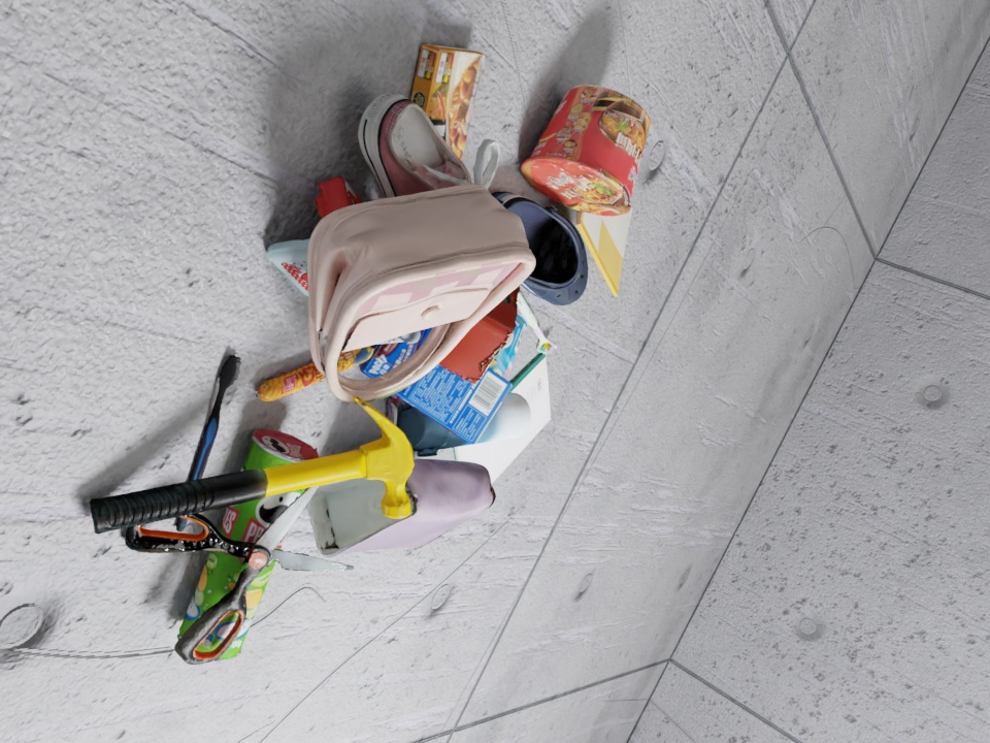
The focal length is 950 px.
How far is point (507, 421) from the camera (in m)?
1.367
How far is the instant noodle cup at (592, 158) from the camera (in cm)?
111.8
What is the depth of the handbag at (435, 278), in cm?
87.7
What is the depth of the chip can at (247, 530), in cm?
97.0
